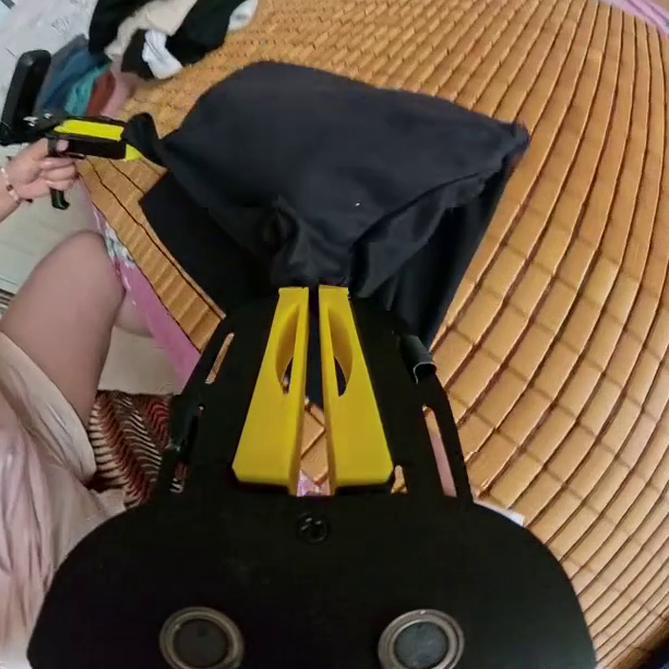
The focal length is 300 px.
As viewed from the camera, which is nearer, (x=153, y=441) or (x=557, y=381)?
(x=557, y=381)

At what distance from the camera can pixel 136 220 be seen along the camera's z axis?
351 millimetres

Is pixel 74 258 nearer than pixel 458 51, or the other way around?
pixel 458 51

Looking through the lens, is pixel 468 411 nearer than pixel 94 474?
Yes

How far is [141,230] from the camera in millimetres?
342

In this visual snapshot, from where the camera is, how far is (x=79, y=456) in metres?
0.305

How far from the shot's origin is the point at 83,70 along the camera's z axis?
35.4 cm

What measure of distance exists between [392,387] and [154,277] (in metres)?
0.332

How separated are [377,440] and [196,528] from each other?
1.65 inches

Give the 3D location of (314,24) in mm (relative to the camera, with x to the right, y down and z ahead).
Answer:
(-24, -504, 334)

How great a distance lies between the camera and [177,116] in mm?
387

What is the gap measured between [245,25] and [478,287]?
2.271 feet

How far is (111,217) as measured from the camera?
37.8 cm

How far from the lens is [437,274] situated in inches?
8.25

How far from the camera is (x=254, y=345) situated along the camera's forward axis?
0.088 meters

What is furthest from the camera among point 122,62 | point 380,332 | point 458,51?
point 122,62

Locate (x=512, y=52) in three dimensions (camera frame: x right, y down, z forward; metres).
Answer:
(0.220, -0.315, 0.222)

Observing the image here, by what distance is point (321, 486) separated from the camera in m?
0.223

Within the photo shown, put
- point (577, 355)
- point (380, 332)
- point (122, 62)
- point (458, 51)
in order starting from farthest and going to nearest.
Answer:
point (122, 62)
point (458, 51)
point (577, 355)
point (380, 332)

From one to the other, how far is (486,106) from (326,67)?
22.1 centimetres

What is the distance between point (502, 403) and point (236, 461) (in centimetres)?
19.1

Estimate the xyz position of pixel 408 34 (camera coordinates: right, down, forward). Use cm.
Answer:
(10.9, -39.1, 27.3)

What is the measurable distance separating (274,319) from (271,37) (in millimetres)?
575
